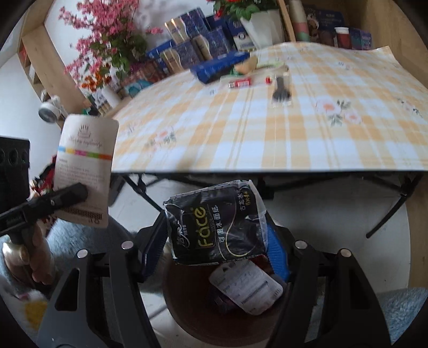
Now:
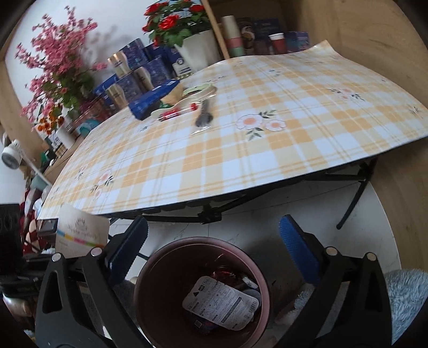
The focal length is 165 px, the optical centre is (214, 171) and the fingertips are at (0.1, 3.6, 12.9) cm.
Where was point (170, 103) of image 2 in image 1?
[243, 72]
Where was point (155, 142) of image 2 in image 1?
[228, 107]
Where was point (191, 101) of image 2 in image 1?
[265, 74]
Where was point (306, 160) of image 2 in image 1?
[380, 157]
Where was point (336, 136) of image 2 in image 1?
[402, 143]
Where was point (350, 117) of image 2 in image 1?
[412, 130]
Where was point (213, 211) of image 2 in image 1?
[267, 188]
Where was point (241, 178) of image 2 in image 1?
[327, 159]
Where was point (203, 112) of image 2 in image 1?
[280, 87]
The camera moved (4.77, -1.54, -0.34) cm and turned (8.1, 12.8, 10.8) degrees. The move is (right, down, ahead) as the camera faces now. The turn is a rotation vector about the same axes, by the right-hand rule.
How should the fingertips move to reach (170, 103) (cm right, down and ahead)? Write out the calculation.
In image 1: (243, 72)
Lens distortion: too large to triangulate
Depth: about 31.1 cm
Right of the camera: about -9.0 cm
Down from the camera: about -14.1 cm
From the fingertips = (right, down, depth) - fingertips = (-9.0, -14.1, 31.1) - (0.1, 3.6, 12.9) = (-9.1, -17.7, 18.2) cm
Between the fingers? no
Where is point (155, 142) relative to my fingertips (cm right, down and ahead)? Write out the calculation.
In image 1: (228, 107)
Lens distortion: too large to triangulate
Depth: about 26.5 cm
Right of the camera: about -9.9 cm
Down from the camera: about -4.9 cm
From the fingertips = (right, down, depth) - fingertips = (-9.9, -4.9, 26.5) - (0.1, 3.6, 12.9) = (-10.0, -8.5, 13.6) cm
Between the fingers? no
